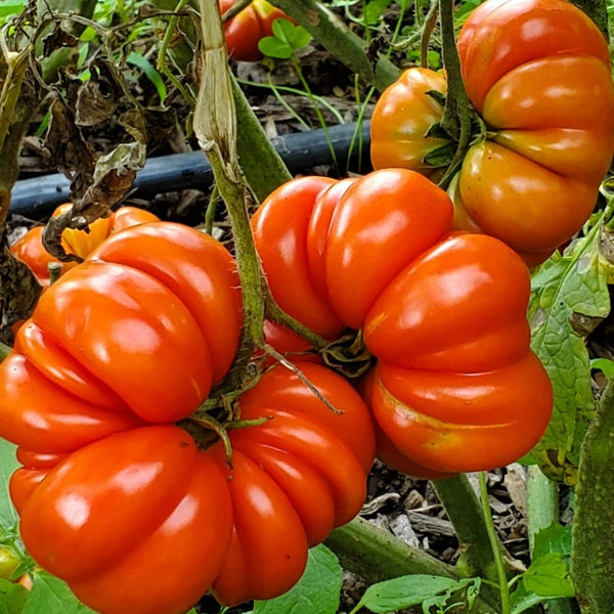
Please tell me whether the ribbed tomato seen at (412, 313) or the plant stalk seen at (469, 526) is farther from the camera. The plant stalk.
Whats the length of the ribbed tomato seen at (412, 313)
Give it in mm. 108 mm.
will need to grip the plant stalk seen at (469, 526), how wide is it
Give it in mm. 13 mm.
